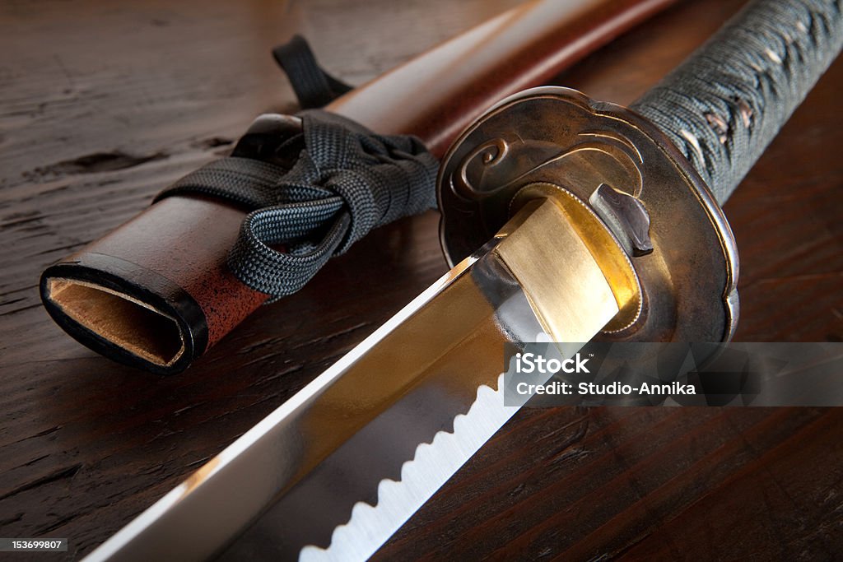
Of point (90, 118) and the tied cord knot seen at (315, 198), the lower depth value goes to the tied cord knot seen at (315, 198).
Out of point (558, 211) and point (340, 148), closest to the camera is point (558, 211).
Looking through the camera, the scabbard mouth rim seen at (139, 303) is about 247 mm away.
